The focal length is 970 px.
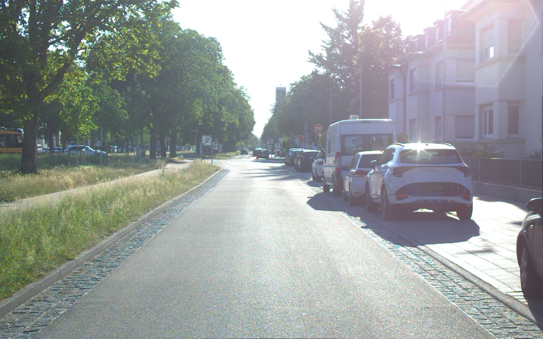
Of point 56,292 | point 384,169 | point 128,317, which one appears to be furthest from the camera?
point 384,169

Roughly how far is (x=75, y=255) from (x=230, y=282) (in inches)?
106

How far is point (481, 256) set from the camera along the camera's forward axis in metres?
13.9

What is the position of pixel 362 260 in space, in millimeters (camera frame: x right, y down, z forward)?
(1275, 1292, 13283)

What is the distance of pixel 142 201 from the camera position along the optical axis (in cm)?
2199

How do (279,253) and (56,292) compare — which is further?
(279,253)

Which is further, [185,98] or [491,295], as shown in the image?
[185,98]

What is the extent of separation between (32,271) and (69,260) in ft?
5.39

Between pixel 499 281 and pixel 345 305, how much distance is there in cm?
266

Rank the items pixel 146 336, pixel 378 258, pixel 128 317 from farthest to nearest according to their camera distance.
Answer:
pixel 378 258, pixel 128 317, pixel 146 336

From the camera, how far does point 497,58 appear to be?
38.8 metres

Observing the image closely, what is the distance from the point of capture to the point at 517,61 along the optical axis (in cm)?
3634

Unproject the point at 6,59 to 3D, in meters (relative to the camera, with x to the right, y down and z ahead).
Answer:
(-6.57, -2.64, 24.16)

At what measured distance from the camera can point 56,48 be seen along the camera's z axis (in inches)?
1330

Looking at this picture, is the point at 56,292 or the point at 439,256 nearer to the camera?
the point at 56,292

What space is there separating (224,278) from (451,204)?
9583 mm

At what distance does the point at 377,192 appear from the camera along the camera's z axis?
2286 centimetres

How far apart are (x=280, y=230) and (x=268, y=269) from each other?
5.24 m

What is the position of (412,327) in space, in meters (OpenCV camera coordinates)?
(1.25, 1.40, 8.49)

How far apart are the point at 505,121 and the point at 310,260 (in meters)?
25.2

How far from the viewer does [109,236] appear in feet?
51.1

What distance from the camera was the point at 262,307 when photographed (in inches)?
368

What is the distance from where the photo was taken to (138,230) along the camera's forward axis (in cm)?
1776
